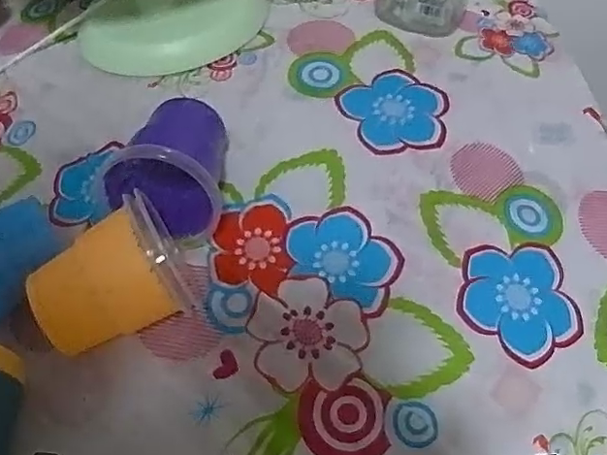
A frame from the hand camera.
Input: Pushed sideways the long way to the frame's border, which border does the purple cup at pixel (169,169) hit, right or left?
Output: right
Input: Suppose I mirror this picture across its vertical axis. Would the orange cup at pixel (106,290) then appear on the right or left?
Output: right
